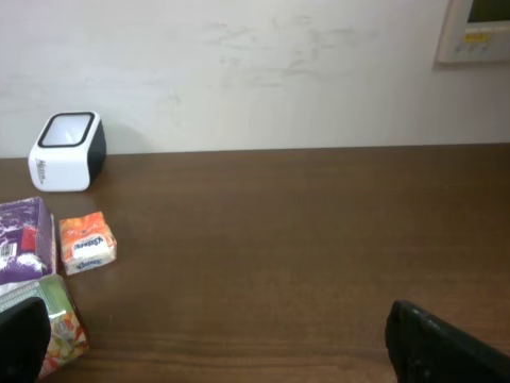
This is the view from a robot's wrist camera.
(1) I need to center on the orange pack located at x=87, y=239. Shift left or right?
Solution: Left.
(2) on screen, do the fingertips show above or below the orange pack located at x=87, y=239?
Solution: Below.
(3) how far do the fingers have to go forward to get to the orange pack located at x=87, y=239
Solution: 24.1cm.
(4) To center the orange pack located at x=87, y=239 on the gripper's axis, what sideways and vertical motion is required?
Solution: Left: 13.9cm, down: 13.0cm.
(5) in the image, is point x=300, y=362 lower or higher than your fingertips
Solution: Lower.
